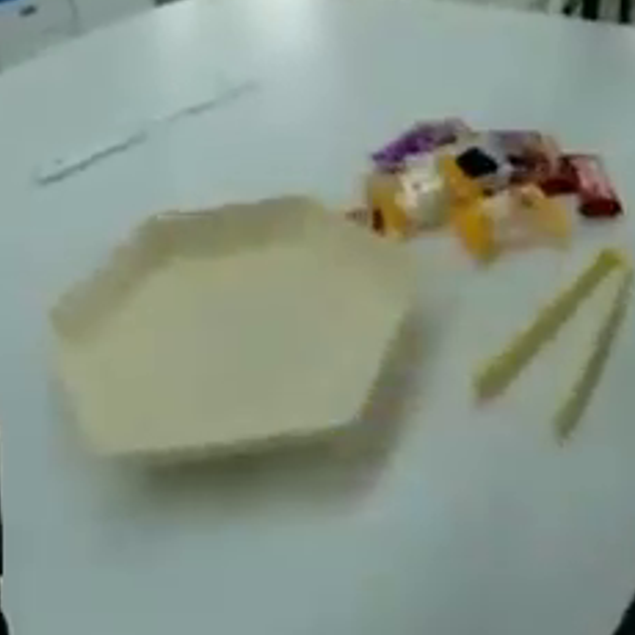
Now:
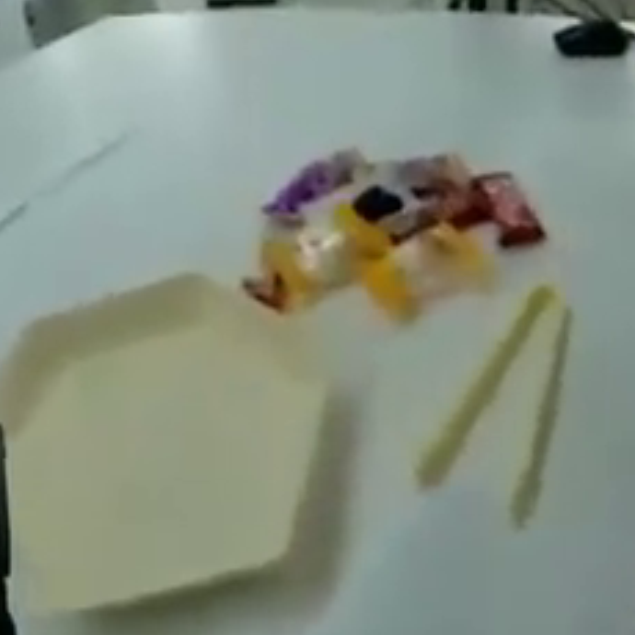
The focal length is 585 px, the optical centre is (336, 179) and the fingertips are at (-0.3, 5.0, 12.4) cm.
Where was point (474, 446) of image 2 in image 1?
[531, 372]
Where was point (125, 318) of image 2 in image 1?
[235, 227]
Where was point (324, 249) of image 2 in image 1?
[424, 192]
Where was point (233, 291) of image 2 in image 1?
[337, 215]
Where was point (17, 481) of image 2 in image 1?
[107, 352]
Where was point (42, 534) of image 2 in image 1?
[120, 397]
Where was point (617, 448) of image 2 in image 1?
out of view
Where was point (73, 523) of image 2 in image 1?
[155, 388]
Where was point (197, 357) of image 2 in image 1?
[293, 268]
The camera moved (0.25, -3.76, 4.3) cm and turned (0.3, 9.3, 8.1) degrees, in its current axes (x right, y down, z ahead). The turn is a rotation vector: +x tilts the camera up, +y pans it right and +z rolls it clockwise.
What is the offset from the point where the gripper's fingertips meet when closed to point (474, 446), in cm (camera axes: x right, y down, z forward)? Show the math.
Same point in image 1: (531, 372)
Lens distortion: too large to triangulate
Estimated depth ≈ 25.4 cm
Right of the camera ≈ 6.7 cm
Down from the camera ≈ 12.8 cm
Offset = (right, down, depth) - fingertips = (6.7, 12.8, 25.4) - (-0.3, 5.0, 12.4) = (7.0, 7.8, 13.0) cm
Between the fingers? no
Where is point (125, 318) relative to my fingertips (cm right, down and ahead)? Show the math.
Same point in image 1: (235, 227)
Lens distortion: too large to triangulate
Estimated depth ≈ 33.9 cm
Right of the camera ≈ -13.1 cm
Down from the camera ≈ 8.7 cm
Offset = (right, down, depth) - fingertips = (-13.1, 8.7, 33.9) - (-0.3, 5.0, 12.4) = (-12.8, 3.7, 21.5) cm
Between the fingers? no
